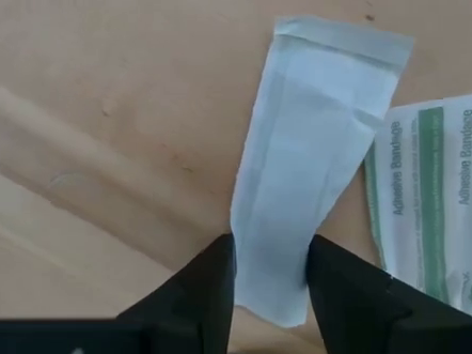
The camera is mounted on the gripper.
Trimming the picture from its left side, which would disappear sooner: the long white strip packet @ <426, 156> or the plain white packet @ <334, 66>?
The plain white packet

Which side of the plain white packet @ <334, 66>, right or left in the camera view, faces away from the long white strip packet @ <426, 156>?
Left

